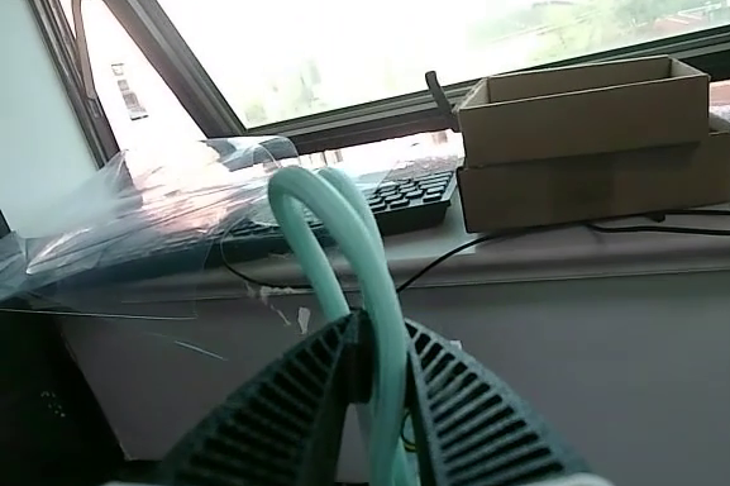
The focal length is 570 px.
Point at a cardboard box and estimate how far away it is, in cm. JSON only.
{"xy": [642, 103], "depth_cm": 35.0}
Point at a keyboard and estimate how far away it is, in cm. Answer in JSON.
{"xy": [409, 204], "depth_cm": 45.2}
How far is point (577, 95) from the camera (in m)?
0.352
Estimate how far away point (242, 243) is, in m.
0.468
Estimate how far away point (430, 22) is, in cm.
72.3
